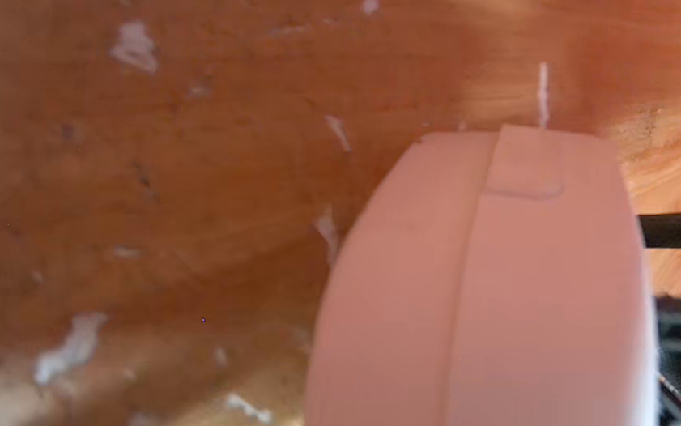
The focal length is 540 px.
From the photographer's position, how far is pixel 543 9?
170 mm

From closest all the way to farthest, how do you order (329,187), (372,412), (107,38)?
1. (372,412)
2. (107,38)
3. (329,187)

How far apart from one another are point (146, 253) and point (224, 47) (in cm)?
3.5

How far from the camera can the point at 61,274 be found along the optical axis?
92mm

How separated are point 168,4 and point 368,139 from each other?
50 millimetres

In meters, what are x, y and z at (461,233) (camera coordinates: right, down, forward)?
(0.017, 0.003, 0.074)

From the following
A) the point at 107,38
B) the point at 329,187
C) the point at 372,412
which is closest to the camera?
the point at 372,412

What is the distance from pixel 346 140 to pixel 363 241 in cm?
5.0

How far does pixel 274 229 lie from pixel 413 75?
50mm

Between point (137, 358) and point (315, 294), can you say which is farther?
point (315, 294)

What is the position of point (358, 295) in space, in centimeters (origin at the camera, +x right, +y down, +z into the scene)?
(0.3, 1.0, 7.3)

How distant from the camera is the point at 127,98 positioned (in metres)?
0.093

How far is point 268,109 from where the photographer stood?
110 millimetres

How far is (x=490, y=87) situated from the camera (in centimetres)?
15.9

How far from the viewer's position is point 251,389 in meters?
0.122

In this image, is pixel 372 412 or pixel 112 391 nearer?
pixel 372 412

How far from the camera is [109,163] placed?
0.305 ft

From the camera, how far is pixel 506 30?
0.519ft

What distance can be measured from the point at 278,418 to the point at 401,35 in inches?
3.44

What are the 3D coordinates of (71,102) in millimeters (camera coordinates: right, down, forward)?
(-36, -14, 88)

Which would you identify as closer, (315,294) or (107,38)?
(107,38)

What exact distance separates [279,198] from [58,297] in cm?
4.0

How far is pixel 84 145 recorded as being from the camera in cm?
9.0
